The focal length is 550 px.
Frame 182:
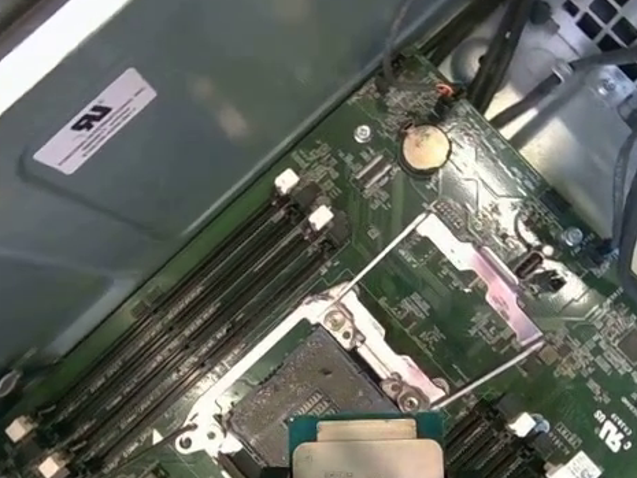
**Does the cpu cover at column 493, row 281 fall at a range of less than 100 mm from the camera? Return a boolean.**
False

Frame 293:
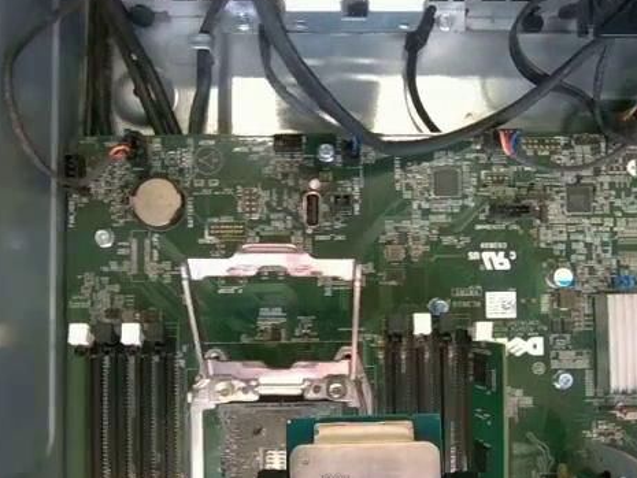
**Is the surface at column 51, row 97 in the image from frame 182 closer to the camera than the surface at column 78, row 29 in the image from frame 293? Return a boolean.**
True

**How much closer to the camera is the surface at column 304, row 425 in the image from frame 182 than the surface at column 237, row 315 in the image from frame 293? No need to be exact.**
76 mm.

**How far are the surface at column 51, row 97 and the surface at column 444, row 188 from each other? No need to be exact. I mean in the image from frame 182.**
165 mm.

